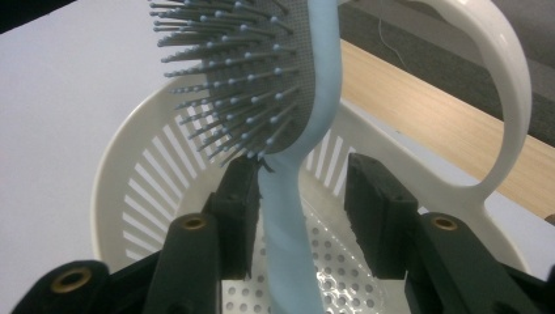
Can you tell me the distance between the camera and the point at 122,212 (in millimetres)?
115

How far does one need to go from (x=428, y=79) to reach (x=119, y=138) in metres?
1.436

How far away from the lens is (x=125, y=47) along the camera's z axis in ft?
1.027

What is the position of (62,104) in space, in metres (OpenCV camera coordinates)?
(-0.205, -0.050, 0.269)

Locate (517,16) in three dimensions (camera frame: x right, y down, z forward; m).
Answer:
(1.273, -0.744, 1.497)

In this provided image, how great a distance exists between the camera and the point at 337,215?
18.9cm

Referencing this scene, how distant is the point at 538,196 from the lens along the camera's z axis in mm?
236

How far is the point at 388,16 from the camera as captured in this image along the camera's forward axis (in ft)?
5.065

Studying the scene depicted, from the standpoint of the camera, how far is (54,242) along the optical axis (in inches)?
7.82

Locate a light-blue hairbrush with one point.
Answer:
[288, 118]

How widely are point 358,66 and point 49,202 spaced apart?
314mm

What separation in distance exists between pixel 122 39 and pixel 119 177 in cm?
26.9

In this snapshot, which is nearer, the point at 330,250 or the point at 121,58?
the point at 330,250

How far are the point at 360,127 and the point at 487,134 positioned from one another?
22.4 centimetres

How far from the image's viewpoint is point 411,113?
28.4 centimetres

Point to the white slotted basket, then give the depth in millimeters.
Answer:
(132, 172), 127 millimeters

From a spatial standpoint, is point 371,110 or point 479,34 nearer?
point 479,34

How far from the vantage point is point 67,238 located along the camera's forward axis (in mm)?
200
